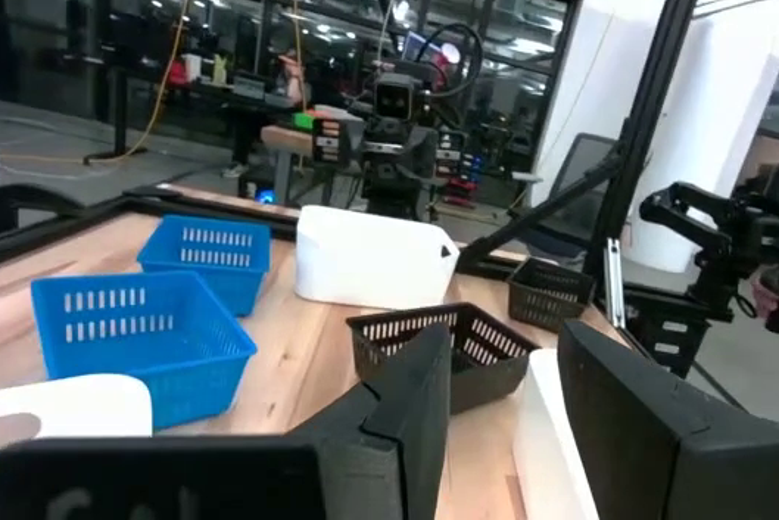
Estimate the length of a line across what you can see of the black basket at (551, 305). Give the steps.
True size ≈ 10.4 cm
Edges: (508, 283), (584, 308)
Size in the image = sqrt((584 - 508)^2 + (308 - 283)^2) = 80 px
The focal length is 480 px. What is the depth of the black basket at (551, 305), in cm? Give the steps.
Depth = focal length * true size / size in the image = 480 * 10.4 / 80 = 62.4 cm
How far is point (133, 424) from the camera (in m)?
0.234
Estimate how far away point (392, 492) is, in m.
0.056
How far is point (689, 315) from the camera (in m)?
0.865
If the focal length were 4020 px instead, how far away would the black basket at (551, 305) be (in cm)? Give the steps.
Depth = focal length * true size / size in the image = 4020 * 10.4 / 80 = 522.6 cm
